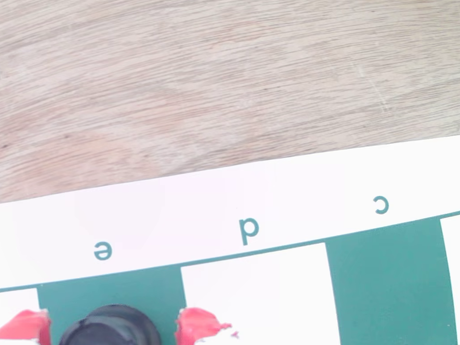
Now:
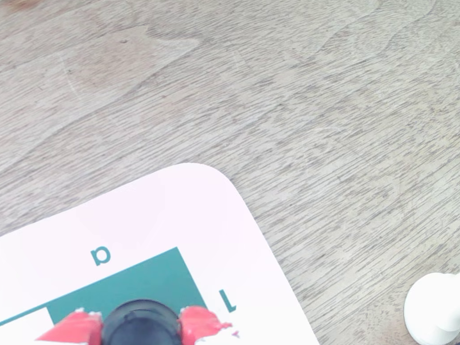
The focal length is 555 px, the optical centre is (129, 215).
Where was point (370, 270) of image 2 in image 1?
out of view
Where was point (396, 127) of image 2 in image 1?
out of view
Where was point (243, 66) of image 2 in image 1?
out of view
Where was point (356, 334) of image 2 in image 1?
out of view
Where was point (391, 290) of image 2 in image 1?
out of view
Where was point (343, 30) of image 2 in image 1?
out of view
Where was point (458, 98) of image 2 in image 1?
out of view
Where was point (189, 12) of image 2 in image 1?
out of view
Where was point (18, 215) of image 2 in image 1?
out of view
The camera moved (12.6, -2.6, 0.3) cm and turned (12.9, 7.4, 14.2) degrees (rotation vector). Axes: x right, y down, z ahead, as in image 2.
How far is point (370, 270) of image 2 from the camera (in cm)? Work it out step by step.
In image 1: out of view, so can't triangulate
Depth ≈ 14.1 cm
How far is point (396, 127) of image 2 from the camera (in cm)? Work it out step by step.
In image 1: out of view, so can't triangulate
Depth ≈ 15.8 cm
